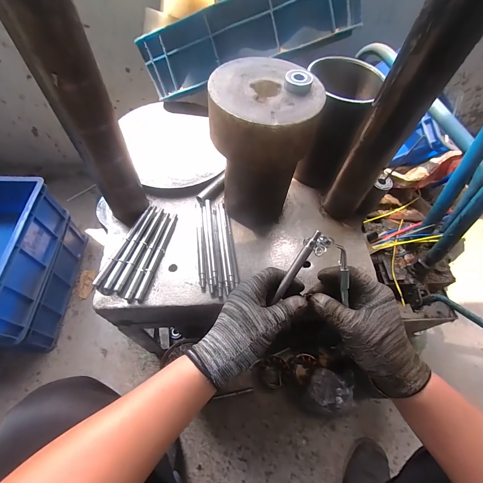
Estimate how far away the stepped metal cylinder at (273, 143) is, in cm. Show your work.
Endpoints: (263, 57), (263, 228)
True span ≈ 27.1 cm
Span in the image = 228 - 57 = 171 px
Focal length ≈ 270 px
Distance from the camera = focal length * true span / span in the image = 270 * 27.1 / 171 = 42.8 cm
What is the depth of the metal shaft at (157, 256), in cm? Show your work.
Endpoints: (177, 216), (136, 301)
True span ≈ 15.6 cm
Span in the image = sqrt((177 - 136)^2 + (301 - 216)^2) = 94 px
Distance from the camera = focal length * true span / span in the image = 270 * 15.6 / 94 = 44.8 cm
